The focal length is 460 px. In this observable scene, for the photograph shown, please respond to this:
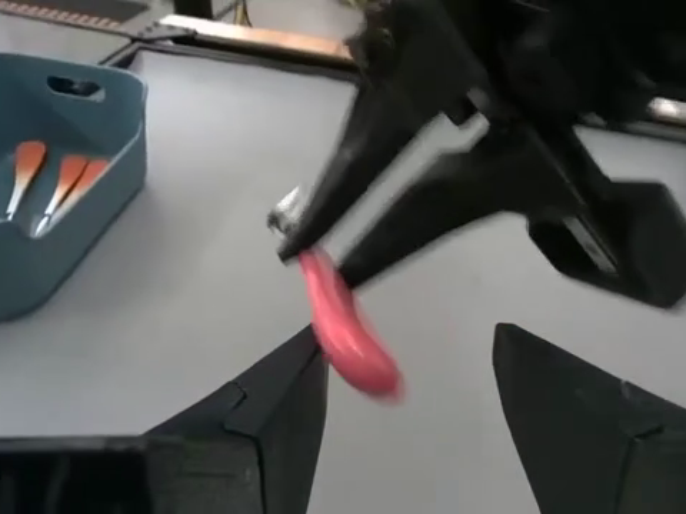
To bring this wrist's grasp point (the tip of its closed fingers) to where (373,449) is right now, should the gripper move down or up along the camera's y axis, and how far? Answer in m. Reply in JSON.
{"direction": "down", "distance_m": 0.080}

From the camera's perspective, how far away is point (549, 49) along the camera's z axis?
119 mm

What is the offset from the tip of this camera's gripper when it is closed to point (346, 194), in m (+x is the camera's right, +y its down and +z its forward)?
(-0.016, -0.038, 0.022)

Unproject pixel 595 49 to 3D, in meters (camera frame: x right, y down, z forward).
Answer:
(0.067, -0.055, 0.119)

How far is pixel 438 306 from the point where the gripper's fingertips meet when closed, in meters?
0.213

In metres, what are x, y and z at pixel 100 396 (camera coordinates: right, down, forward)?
(-0.127, 0.073, 0.249)

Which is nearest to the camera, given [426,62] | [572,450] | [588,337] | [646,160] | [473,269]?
[572,450]

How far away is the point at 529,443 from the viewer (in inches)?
3.34

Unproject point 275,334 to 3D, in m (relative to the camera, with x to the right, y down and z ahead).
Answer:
(-0.041, 0.048, 0.288)

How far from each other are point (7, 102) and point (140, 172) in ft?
0.392

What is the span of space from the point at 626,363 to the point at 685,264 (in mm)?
188

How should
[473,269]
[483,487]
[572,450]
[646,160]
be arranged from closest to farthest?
[572,450], [483,487], [473,269], [646,160]

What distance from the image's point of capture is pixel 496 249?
1.200 ft

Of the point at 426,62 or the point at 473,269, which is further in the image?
the point at 473,269

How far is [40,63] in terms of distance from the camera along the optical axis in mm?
368

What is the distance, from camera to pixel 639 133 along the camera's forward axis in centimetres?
53.8

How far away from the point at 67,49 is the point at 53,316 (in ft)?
9.565

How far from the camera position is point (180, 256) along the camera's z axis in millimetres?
330

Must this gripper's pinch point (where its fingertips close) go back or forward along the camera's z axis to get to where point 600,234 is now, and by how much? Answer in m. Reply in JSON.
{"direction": "forward", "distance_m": 0.031}

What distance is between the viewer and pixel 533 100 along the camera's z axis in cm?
13.0

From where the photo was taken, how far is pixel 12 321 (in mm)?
279

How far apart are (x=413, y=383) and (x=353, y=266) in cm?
15.5

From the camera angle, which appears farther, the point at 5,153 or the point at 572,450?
the point at 5,153

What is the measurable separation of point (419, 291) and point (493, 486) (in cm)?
13.4

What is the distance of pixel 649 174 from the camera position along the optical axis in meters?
0.474

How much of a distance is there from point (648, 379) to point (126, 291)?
340 millimetres

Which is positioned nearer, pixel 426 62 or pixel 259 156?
pixel 426 62
